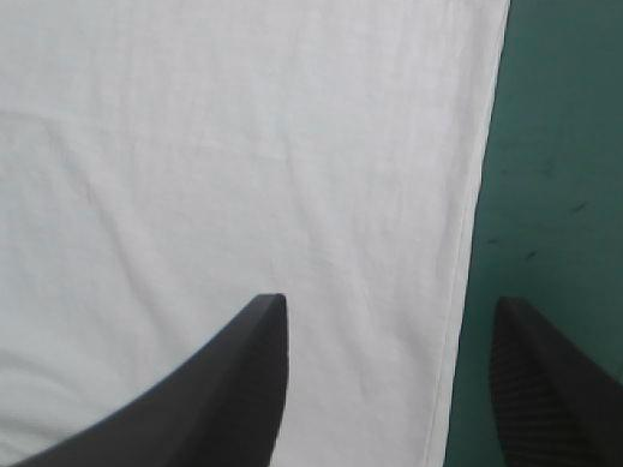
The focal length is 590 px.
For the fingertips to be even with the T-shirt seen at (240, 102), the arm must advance 0.22 m.
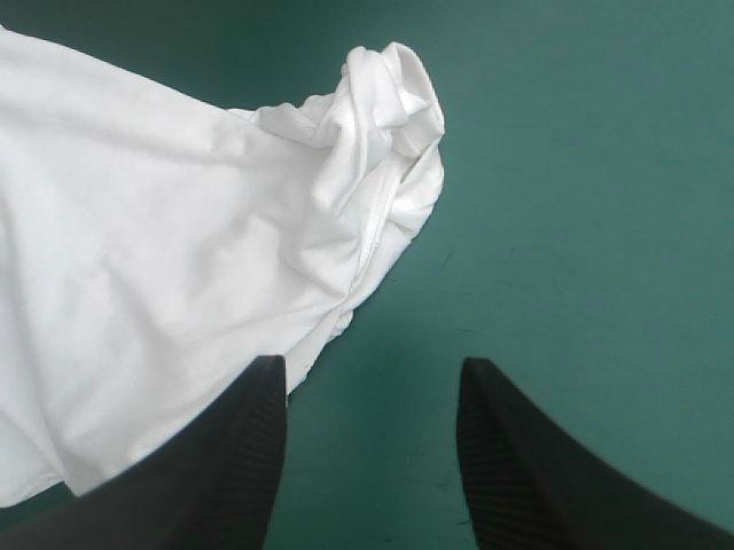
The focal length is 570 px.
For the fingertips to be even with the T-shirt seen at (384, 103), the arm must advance 0.23 m.
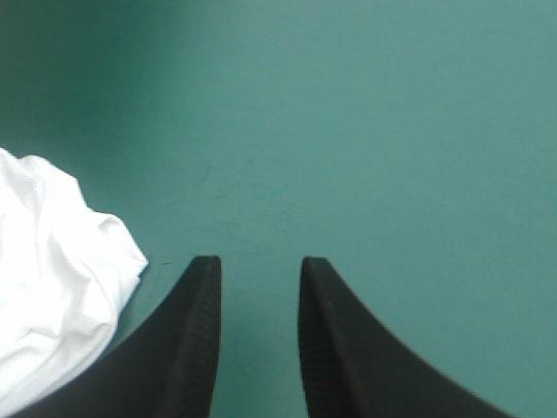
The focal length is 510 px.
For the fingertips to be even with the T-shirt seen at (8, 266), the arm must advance 0.23 m.
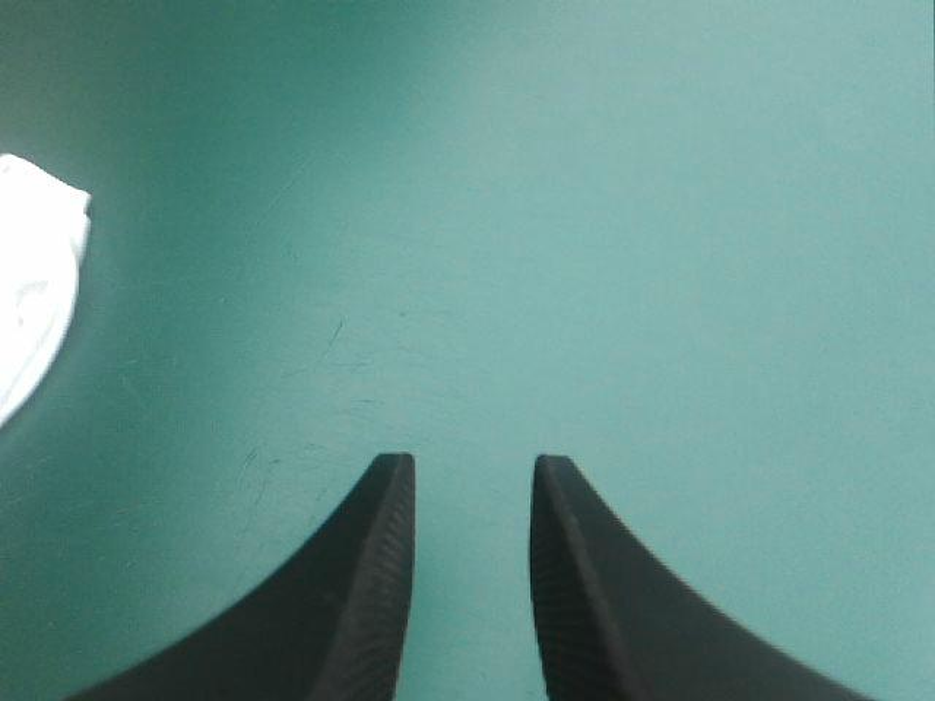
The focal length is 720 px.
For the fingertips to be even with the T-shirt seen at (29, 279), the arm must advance 0.28 m.
